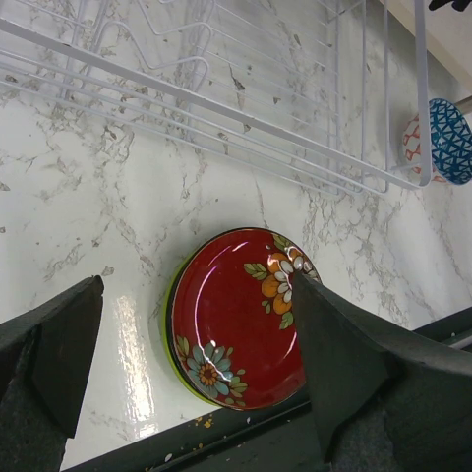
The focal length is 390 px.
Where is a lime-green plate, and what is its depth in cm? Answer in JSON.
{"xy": [166, 337], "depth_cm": 31.2}
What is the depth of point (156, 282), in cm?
33.7
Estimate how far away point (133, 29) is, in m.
0.37
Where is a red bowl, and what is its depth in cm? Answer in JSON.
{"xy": [239, 315], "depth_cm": 34.7}
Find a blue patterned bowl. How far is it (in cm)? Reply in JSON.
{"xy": [450, 141], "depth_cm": 53.3}
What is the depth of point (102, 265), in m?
0.32
